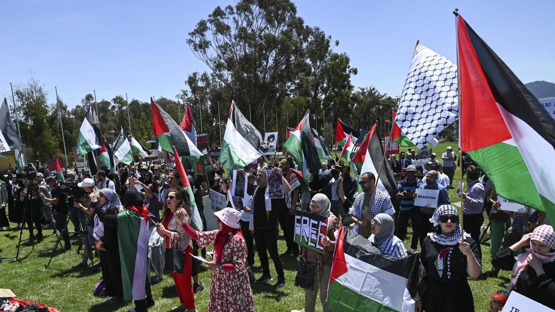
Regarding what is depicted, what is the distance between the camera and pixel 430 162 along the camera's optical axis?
12.5 m

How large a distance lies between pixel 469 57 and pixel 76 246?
1034cm

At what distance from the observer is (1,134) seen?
12.0 metres

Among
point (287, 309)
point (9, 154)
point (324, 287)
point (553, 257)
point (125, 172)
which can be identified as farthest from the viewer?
point (9, 154)

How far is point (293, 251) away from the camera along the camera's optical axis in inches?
353

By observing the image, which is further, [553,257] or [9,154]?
[9,154]

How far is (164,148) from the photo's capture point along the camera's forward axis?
33.9 ft

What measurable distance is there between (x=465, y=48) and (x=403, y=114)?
5.30ft

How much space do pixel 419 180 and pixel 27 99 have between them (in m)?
34.3

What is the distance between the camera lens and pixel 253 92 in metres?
46.9

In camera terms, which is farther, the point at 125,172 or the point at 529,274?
the point at 125,172

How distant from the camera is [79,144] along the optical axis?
44.4 feet

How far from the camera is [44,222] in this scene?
42.9 feet

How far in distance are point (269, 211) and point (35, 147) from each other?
30845 millimetres

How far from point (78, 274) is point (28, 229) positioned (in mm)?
6557

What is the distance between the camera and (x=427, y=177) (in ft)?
24.2

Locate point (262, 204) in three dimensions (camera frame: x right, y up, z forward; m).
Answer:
(-0.27, -0.88, 7.09)

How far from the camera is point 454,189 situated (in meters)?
17.2

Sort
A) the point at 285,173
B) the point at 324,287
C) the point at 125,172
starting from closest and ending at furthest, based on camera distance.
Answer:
the point at 324,287
the point at 285,173
the point at 125,172

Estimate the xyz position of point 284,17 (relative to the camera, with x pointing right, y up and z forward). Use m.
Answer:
(0.82, 16.85, 47.31)

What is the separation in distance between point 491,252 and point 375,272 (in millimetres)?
5235

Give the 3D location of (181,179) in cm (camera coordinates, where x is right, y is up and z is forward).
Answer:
(-177, -43, 715)

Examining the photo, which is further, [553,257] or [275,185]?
[275,185]
